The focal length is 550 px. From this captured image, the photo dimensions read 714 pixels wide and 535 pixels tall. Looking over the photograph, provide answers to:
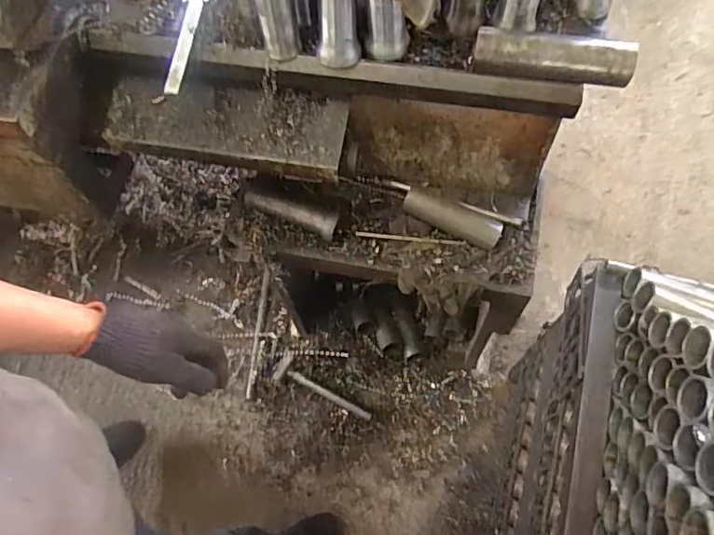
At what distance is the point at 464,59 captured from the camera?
2.286 ft

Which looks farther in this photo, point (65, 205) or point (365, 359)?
point (365, 359)

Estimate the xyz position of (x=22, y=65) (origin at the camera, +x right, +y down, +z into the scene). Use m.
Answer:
(-0.425, -0.256, 0.704)

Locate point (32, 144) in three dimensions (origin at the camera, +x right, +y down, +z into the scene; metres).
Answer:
(-0.422, -0.159, 0.719)

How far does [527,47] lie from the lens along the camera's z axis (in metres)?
0.65

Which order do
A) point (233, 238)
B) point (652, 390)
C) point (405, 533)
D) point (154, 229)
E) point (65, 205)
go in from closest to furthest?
point (652, 390)
point (65, 205)
point (233, 238)
point (405, 533)
point (154, 229)

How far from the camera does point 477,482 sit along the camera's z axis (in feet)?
4.21

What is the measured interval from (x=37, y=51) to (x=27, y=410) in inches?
21.33

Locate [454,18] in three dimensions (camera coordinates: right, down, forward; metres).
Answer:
(0.125, -0.319, 0.710)

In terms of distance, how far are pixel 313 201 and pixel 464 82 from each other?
41.1 cm

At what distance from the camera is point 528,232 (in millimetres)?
940

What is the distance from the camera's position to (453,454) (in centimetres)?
132.1

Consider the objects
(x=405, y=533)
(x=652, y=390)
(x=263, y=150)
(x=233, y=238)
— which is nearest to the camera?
(x=652, y=390)

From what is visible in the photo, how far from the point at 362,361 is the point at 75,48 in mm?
912

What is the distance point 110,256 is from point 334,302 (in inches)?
26.06

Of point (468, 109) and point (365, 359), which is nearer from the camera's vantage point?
point (468, 109)

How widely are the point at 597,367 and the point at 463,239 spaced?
11.47 inches

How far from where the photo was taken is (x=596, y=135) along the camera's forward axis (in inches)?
66.22

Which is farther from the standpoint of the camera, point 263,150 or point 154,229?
point 154,229

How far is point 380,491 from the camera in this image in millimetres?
1296

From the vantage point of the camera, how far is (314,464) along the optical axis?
133.5cm

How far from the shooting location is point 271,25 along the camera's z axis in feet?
2.21

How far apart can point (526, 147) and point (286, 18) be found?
39.2cm
